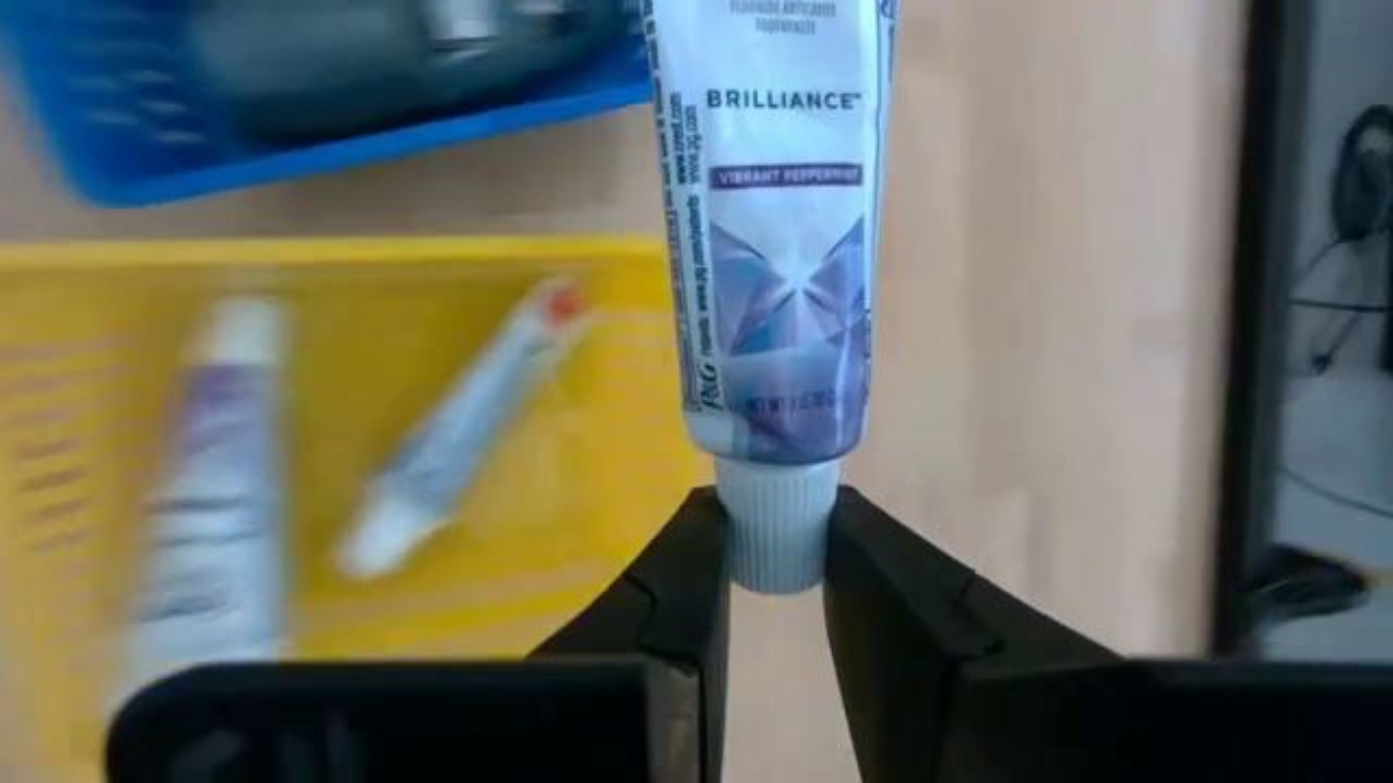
1. How far away from the viewer does the small white tube at (x=418, y=488) sit? Roughly is fine.
0.20 m
2. Report the depth value at the slotted yellow plastic tray at (x=399, y=303). Roughly is fine.
0.21 m
3. I need the length of the small white tube at (x=418, y=488). Roughly is fine.
0.11 m
4. Tell me if the small white tube at (x=418, y=488) would slide into a 0.032 m opening without touching the sides.
yes
